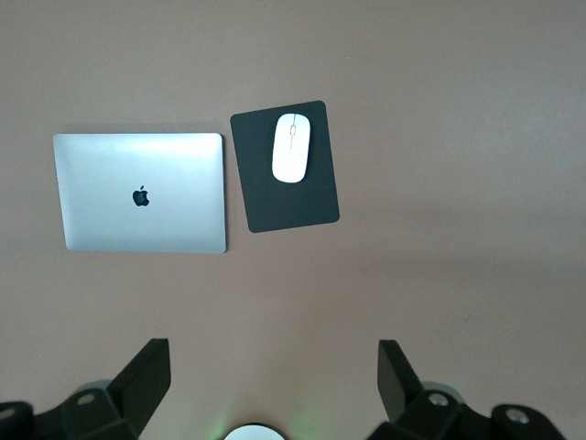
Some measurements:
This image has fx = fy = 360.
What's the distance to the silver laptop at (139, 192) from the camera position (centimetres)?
63.1 cm
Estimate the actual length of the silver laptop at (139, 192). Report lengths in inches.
12.0 in
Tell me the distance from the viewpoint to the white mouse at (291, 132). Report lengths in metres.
0.585 m
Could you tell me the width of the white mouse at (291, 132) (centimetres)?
5.6 cm
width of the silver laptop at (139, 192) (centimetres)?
21.1 cm
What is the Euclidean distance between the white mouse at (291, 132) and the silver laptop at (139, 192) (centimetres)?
29.2 cm
